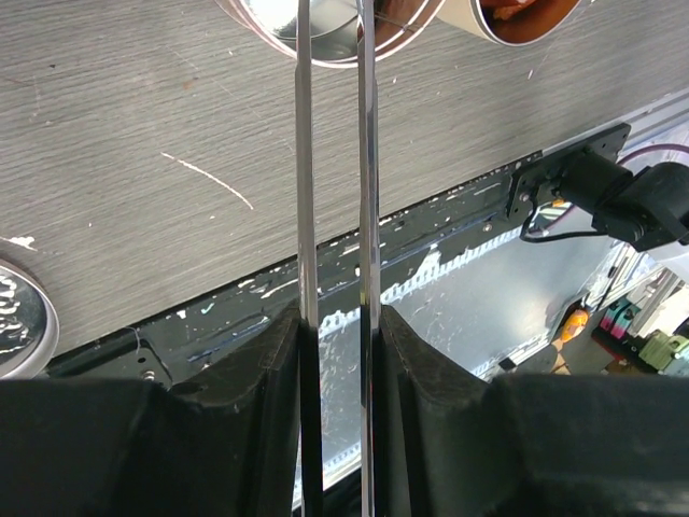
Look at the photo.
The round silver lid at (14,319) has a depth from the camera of 0.272 m.
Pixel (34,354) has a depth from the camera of 0.291 m.
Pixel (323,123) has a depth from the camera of 0.308 m.
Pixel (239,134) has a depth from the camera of 0.279 m.
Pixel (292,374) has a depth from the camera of 0.106 m.
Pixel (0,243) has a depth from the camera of 0.243 m.
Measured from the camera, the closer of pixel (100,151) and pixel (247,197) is pixel (100,151).
